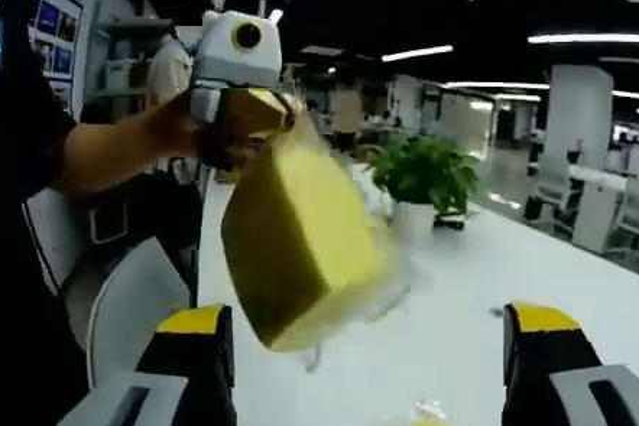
Someone named the side of the large yellow silicone block at column 308, row 263 that the potted plant is on and got it wrong. Which side did they name, left or right? Left.
In a depth map from this camera where larger values mean farther, would the large yellow silicone block at column 308, row 263 have a smaller value than the potted plant? Yes.
Which side of the potted plant would I tap, left or right as seen in the image, to move it closer to the large yellow silicone block at column 308, row 263? Right.
